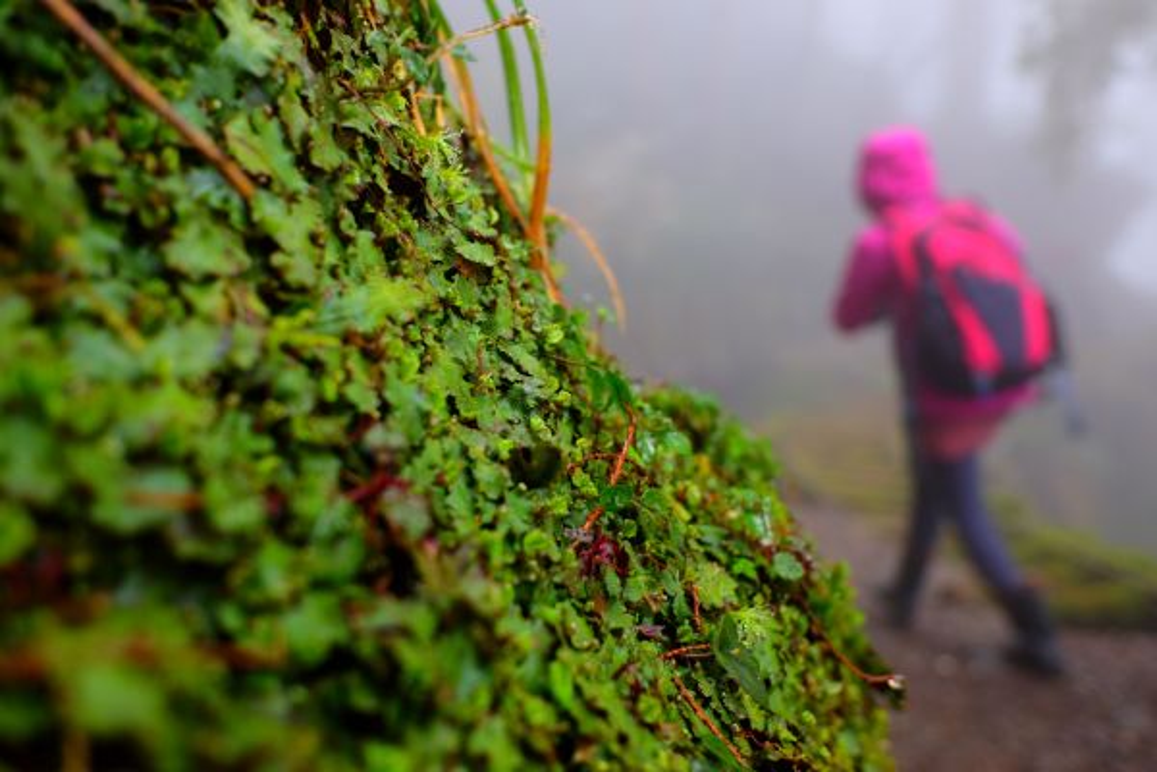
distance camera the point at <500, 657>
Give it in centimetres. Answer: 88.1 centimetres, roughly.
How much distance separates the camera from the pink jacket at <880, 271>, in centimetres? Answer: The depth is 271.6 centimetres.
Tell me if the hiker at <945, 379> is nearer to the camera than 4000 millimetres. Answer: Yes
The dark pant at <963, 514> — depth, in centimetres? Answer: 271.1 centimetres or so.
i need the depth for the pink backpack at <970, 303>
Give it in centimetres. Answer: The camera is 255.1 centimetres from the pink backpack at <970, 303>.
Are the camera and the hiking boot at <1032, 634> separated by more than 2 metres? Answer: Yes
